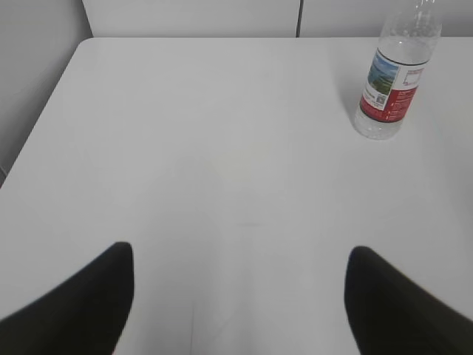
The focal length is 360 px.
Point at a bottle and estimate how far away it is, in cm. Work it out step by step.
Location: (396, 81)
Opposite edges: (373, 59), (421, 76)
Size in pixels = sqrt((421 - 373)**2 + (76 - 59)**2) = 51 px
Physical size ~ 5.6 cm
Distance from the camera = focal length * physical size / size in pixels = 360 * 5.6 / 51 = 39.5 cm
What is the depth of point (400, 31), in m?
0.39
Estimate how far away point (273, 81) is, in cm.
58.2
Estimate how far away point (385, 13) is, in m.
0.65
